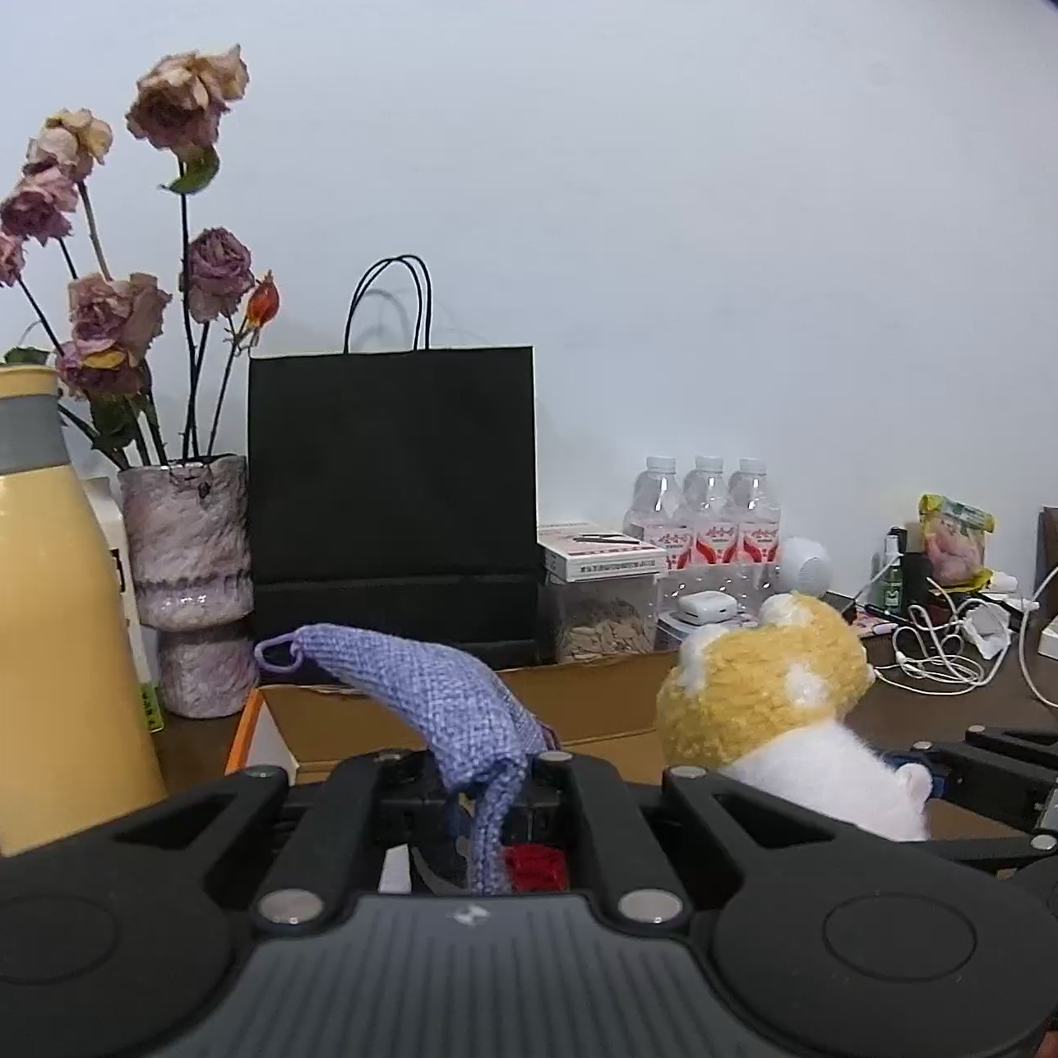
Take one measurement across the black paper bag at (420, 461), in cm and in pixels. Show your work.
Physical size ≈ 24.5 cm
Endpoints: (249, 464), (534, 460)
Apparent size = √((534 - 249)² + (464 - 460)²) = 285 px
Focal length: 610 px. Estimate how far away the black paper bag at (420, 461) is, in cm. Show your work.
Depth = focal length · physical size / apparent size = 610 · 24.5 / 285 = 52.4 cm
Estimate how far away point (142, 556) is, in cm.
47.8
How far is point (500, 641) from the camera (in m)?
0.552
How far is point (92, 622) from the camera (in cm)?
30.9
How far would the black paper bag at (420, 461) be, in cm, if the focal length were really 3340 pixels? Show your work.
Depth = focal length · physical size / apparent size = 3340 · 24.5 / 285 = 287.1 cm
